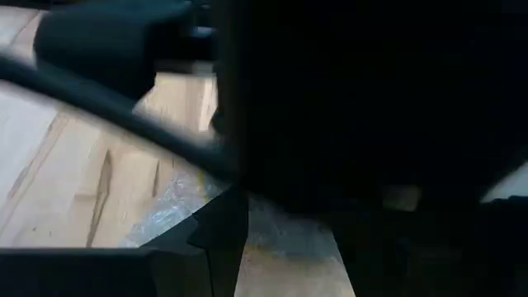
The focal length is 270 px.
* **the wrap near x=178, y=205 relative to gripper:** left 0.080m / down 0.057m / forward 0.088m
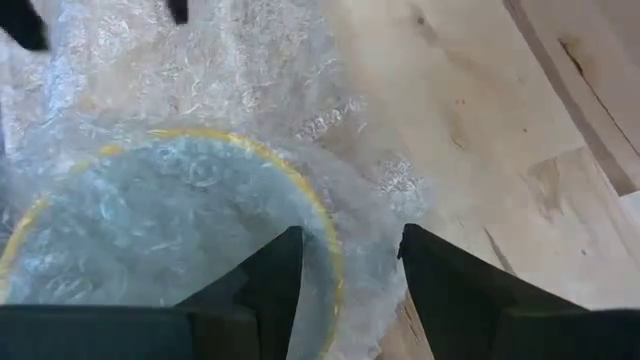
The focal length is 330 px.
* **the mug near x=160, y=240 relative to gripper:** left 0.068m / down 0.005m / forward 0.006m
